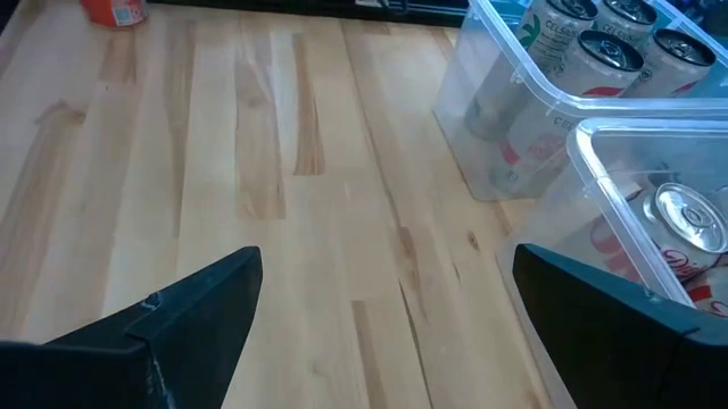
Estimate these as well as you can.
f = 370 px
If the wrist turned the camera toward the red soda can at 706,288, would it be turning left or right?
Answer:
right
With the camera held level facing north, which way from centre lies the silver can at 678,57, west or east?
Answer:
east
